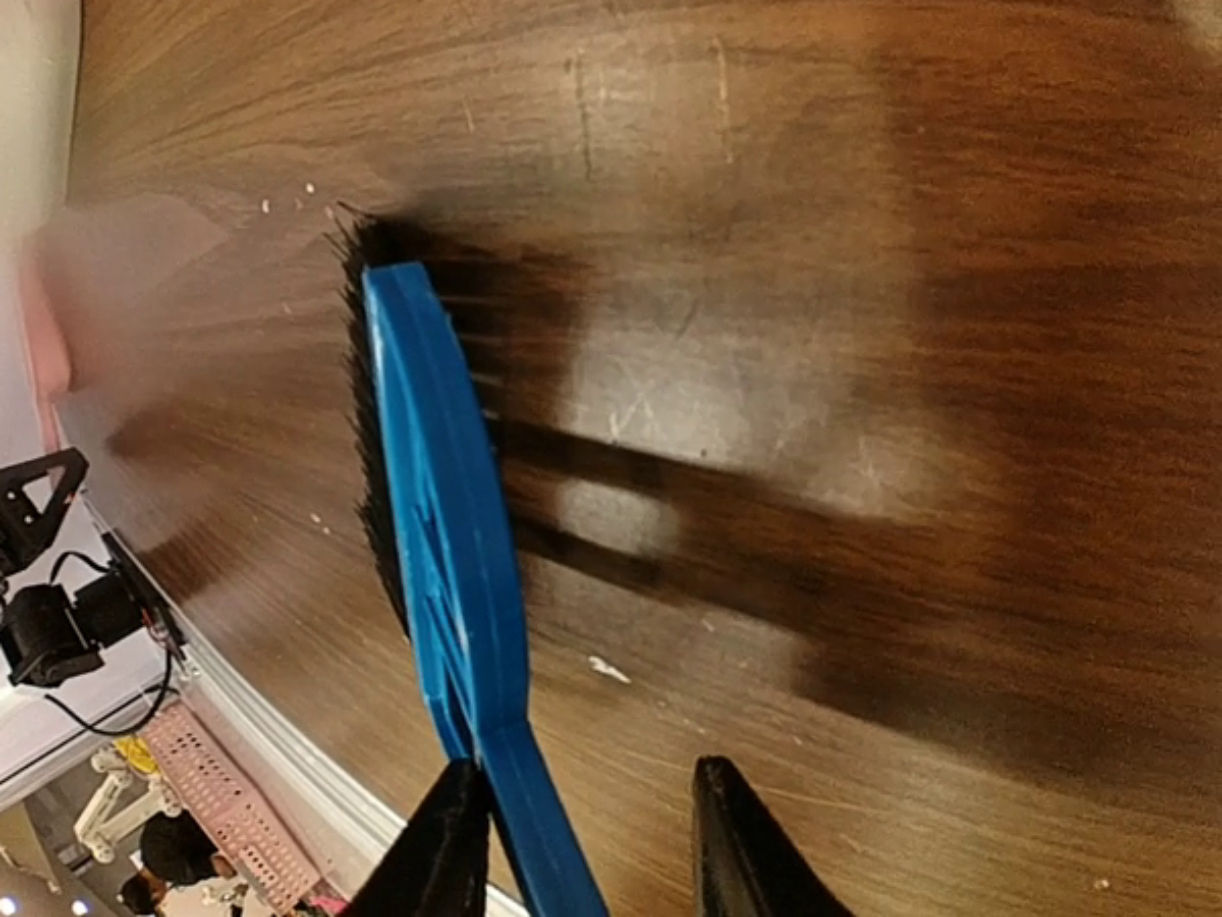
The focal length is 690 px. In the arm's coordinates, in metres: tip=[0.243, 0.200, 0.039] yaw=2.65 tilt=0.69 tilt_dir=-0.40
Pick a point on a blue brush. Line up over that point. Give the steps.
Blue brush: at (473, 612)
Going straight down, the gripper lands at: (700, 679)
Gap right in the picture ≈ -0.015 m
Gap up in the picture ≈ 0.032 m
Picture right, in the arm's axes = (cos(yaw), sin(yaw)) = (cos(2.65), sin(2.65)) = (-0.882, 0.472)
Picture up, in the arm's axes = (-sin(yaw), cos(yaw)) = (-0.472, -0.882)
Move = gap right × picture right + gap up × picture up = -0.015 × (-0.882, 0.472) + 0.032 × (-0.472, -0.882) = (-0.002, -0.035) m
Target = tip + move = (0.243, 0.200) + (-0.002, -0.035) = (0.241, 0.165) m
Distance to move = √((-0.002)² + (-0.035)²) = 0.035 m
Lined up to begin with (within 0.02 m)? 0.035 ≥ 0.02, so no
